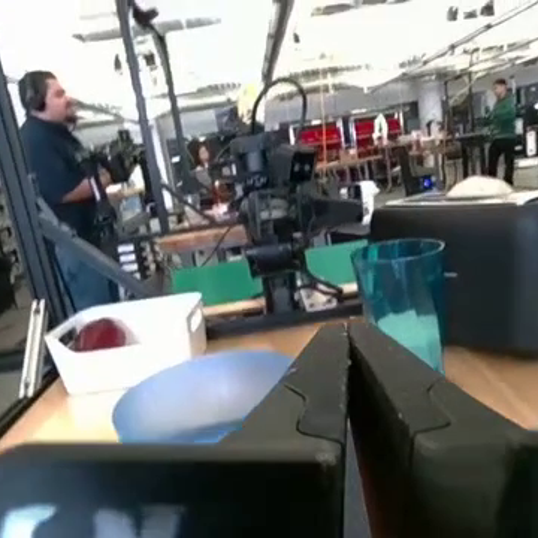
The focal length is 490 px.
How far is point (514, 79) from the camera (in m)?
4.73
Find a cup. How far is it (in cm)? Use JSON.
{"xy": [398, 266], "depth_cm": 43.8}
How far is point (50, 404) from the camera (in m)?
0.63
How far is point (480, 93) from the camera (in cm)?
480.4
